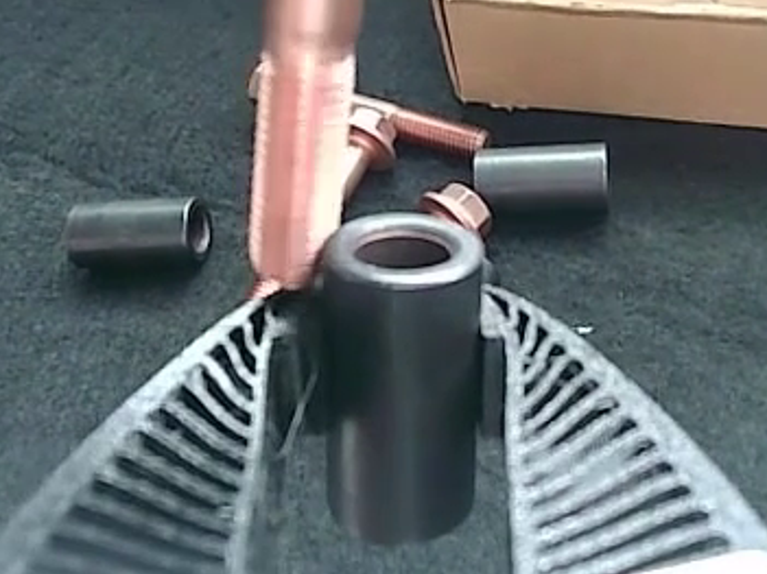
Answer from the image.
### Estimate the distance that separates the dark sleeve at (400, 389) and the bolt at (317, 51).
approx 0.041 metres

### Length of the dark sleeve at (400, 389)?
That's around 0.042 metres.

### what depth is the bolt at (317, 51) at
Maybe 0.111 metres.

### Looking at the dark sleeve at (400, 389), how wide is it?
About 0.019 metres, judging by the image.

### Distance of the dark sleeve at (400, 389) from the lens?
The dark sleeve at (400, 389) sits about 0.117 metres away.

